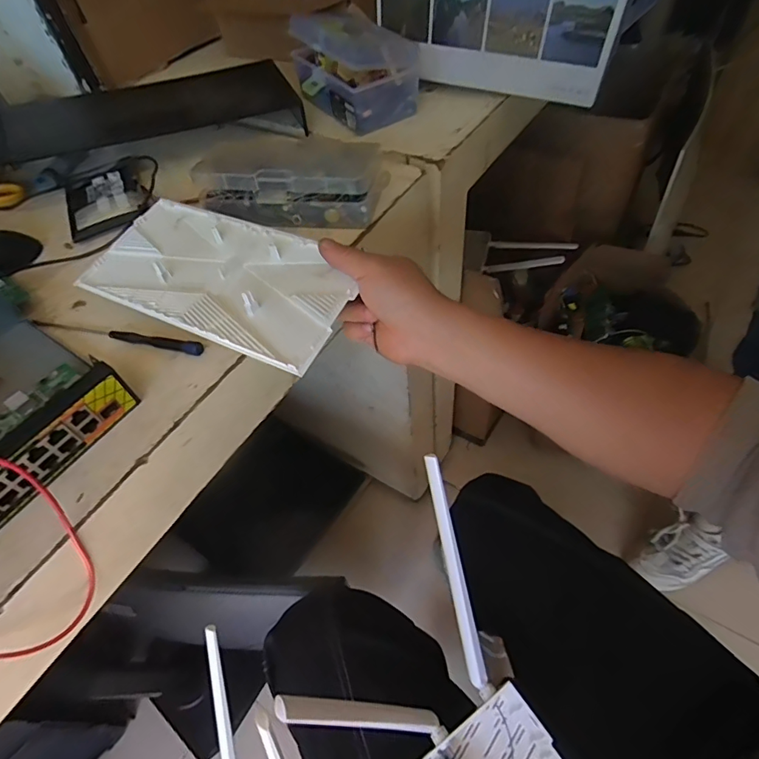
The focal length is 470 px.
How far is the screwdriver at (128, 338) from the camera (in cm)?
41.9
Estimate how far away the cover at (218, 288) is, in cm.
41.5
